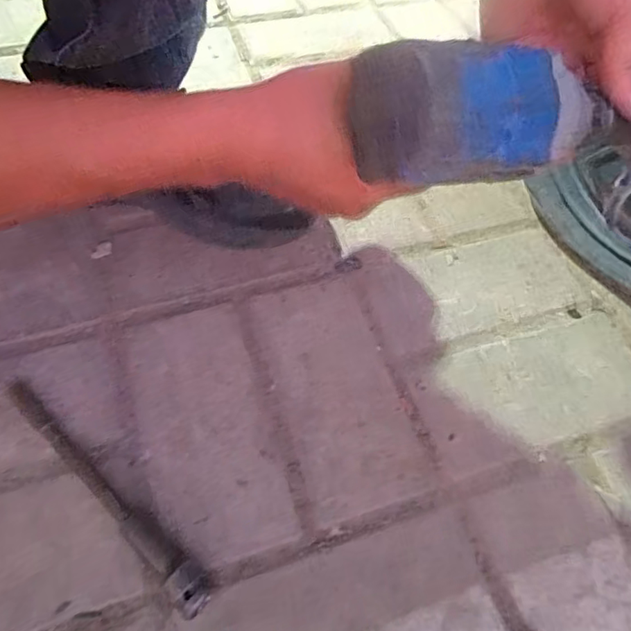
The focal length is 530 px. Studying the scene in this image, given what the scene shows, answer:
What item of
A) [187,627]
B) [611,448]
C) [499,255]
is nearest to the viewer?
[187,627]

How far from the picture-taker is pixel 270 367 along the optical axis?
41.5cm

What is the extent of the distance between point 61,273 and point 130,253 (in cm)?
5.8

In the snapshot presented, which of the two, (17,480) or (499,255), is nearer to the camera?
(17,480)

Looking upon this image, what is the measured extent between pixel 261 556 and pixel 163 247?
0.854 feet

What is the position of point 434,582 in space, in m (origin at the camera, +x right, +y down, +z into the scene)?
(0.074, 0.166, 0.347)

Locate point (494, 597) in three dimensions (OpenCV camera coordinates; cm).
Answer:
(11.1, 17.4, 34.7)

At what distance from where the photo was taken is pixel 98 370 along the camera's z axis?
0.405 m

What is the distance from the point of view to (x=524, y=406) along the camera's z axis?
41.1 centimetres

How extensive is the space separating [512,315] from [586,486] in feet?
0.456

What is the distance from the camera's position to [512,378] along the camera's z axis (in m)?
0.421

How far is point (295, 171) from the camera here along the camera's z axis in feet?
0.849

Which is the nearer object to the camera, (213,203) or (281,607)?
(281,607)

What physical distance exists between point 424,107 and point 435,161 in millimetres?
23

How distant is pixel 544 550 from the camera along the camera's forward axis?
0.361 meters

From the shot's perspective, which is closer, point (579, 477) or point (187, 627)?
point (187, 627)

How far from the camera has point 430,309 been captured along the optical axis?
1.489 feet

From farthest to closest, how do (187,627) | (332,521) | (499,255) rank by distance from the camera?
(499,255), (332,521), (187,627)

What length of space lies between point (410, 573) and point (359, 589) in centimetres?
3.4

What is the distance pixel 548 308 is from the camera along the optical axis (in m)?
0.459

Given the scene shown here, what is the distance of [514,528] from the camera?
1.207 ft

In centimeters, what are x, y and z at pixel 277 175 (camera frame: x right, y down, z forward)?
(-1.9, -7.1, 26.2)

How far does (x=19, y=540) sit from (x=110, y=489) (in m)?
0.060
